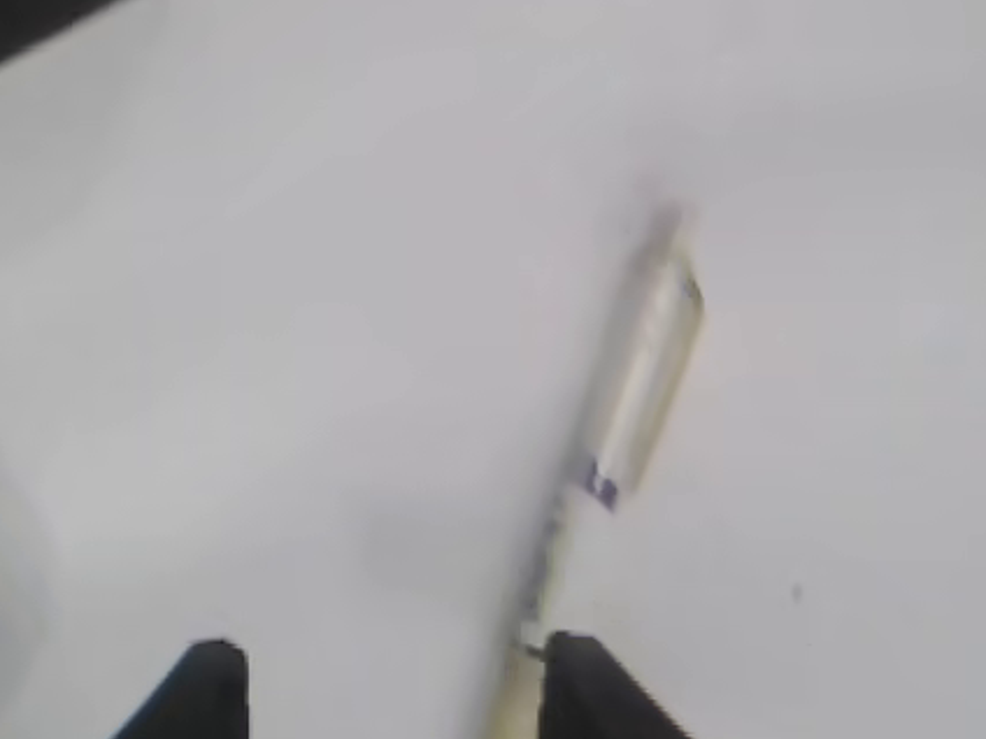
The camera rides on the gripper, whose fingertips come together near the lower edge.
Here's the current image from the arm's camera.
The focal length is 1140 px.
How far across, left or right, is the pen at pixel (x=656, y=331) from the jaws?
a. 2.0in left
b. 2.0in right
b. 2.0in right
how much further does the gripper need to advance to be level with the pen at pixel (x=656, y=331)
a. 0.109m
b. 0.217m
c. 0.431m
a. 0.109m
